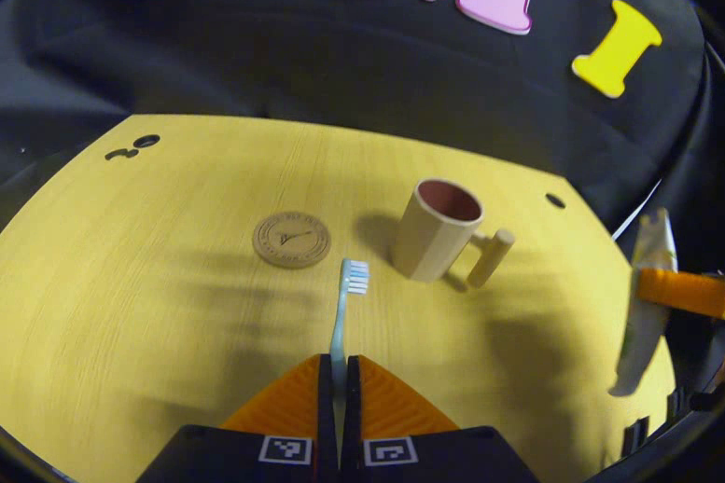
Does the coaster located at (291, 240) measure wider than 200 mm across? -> No.
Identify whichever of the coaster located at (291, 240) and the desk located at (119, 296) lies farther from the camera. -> coaster
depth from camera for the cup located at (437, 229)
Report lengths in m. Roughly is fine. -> 0.27
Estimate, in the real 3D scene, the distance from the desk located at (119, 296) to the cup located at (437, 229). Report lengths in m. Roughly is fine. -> 0.33
